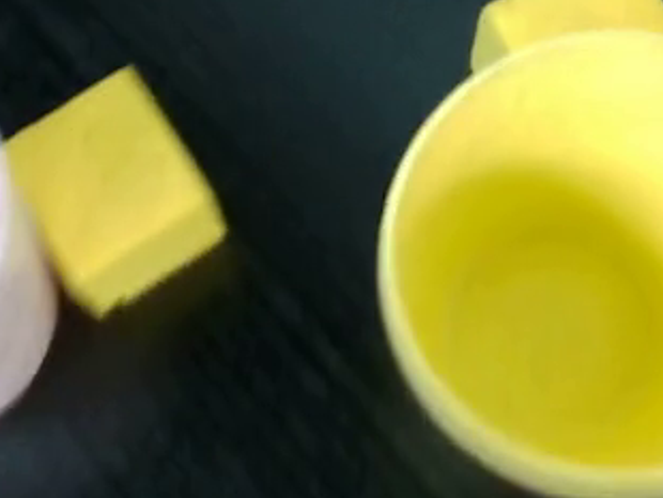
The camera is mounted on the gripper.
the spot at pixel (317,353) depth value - 31.9 cm.
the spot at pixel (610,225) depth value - 30.8 cm.
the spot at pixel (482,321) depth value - 31.4 cm.
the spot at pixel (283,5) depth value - 34.6 cm.
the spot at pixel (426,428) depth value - 31.4 cm.
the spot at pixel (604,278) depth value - 31.5 cm.
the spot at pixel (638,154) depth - 28.7 cm.
